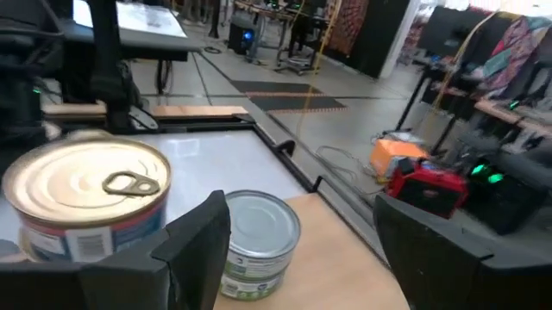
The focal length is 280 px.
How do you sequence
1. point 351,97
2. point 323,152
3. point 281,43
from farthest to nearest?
point 281,43, point 351,97, point 323,152

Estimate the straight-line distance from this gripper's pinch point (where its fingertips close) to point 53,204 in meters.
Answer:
0.134

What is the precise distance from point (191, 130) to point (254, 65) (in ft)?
14.846

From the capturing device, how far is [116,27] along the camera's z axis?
0.555 meters

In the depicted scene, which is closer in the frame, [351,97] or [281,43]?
[351,97]

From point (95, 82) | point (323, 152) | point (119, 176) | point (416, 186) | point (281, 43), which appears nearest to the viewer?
point (119, 176)

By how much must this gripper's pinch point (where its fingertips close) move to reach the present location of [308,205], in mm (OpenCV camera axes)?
(31, 50, 288)

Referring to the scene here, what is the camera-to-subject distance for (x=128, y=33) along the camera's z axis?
99.5 centimetres

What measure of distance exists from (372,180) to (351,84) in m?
3.348

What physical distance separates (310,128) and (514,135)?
190.3 centimetres

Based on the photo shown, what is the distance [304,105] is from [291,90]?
22.16 inches

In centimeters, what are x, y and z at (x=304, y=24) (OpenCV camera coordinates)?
(45.5, -242.4, 506.7)

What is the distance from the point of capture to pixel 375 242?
0.362m

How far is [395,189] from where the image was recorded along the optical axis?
218.5 cm

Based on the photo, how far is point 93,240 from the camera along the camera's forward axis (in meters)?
0.147

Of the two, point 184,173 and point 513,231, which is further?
point 513,231

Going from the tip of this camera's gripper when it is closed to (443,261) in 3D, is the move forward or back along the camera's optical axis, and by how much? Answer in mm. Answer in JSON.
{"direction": "back", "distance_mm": 43}

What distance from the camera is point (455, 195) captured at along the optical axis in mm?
2094

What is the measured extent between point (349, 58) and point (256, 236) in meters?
6.943

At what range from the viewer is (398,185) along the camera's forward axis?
2151 mm

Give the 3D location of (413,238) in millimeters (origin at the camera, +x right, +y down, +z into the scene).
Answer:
(38, 23, 79)

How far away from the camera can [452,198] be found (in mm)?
2112

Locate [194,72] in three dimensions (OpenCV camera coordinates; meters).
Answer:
(-1.211, -1.217, 3.994)

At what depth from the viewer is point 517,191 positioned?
213.8cm

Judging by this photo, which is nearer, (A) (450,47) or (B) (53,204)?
(B) (53,204)

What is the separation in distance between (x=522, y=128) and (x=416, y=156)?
2.864 feet

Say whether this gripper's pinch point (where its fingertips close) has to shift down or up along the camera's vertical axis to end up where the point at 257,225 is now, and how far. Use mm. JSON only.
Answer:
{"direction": "down", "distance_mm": 44}
